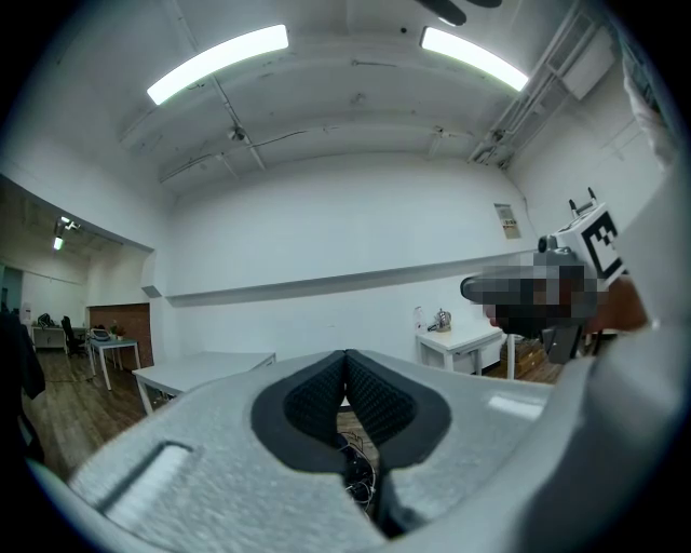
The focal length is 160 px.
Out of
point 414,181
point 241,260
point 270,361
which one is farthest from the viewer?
point 414,181

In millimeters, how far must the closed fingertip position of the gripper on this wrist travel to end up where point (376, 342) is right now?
1713

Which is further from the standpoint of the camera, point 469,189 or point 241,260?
point 469,189

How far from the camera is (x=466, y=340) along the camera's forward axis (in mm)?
1070

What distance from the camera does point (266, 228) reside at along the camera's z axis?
1741 mm

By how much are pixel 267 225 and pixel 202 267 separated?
1013mm

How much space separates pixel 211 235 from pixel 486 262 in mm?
3663

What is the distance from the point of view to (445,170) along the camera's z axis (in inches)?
75.27

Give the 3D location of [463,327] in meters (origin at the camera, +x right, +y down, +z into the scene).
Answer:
(1.251, 0.583, 1.457)

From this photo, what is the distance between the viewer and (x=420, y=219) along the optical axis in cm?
175.0

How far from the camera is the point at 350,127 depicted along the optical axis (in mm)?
1525

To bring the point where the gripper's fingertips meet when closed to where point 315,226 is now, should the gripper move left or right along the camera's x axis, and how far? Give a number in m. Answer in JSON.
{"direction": "left", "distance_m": 0.330}

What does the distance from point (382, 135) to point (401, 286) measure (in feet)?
6.261

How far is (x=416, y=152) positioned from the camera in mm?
1962

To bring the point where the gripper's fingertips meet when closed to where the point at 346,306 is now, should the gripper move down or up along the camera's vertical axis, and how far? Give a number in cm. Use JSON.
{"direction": "down", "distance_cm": 30.5}

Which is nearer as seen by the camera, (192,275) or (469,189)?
(192,275)

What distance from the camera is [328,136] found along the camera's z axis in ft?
5.424

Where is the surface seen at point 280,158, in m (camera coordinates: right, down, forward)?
(-0.869, -1.536, 1.840)

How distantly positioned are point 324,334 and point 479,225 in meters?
2.377

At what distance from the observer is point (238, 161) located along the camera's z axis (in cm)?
170.1

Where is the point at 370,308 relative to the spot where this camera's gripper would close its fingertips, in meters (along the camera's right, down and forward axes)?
(0.267, 0.329, 1.602)

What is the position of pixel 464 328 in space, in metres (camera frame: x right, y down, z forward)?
(1.212, 0.571, 1.393)

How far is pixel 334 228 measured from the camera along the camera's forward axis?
1729 mm

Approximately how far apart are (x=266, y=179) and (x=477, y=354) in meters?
3.488

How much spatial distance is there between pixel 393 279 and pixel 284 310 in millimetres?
1256

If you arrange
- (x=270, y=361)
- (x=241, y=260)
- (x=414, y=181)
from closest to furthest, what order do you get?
1. (x=270, y=361)
2. (x=241, y=260)
3. (x=414, y=181)

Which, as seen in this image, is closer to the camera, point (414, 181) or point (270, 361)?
point (270, 361)
